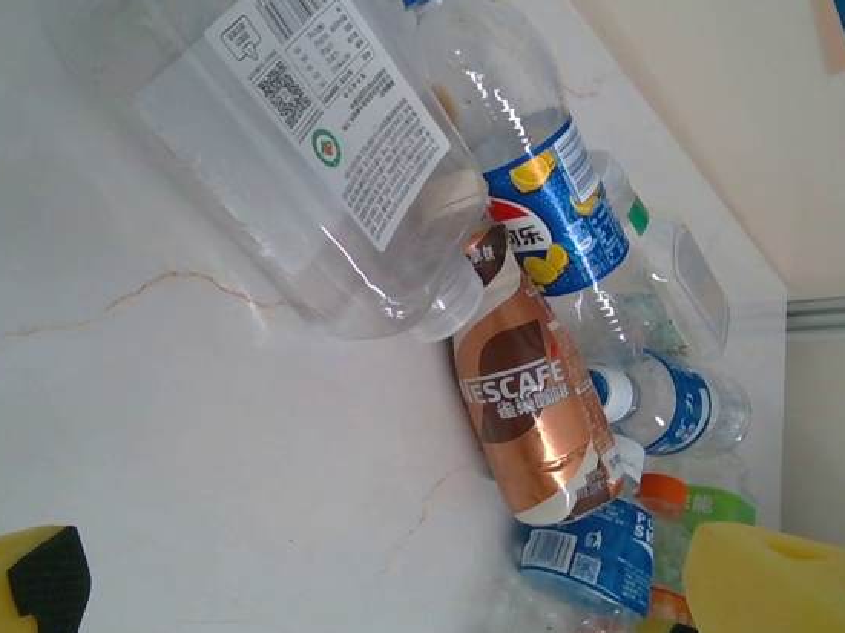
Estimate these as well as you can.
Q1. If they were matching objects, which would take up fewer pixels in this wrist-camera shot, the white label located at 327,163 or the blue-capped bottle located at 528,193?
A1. The blue-capped bottle

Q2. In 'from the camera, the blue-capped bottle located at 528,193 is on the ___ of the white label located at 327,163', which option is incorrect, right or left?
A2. Left

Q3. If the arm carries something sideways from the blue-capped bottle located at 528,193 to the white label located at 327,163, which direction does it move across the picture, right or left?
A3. Left

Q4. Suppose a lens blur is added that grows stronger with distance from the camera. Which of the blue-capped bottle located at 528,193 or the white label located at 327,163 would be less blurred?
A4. The white label

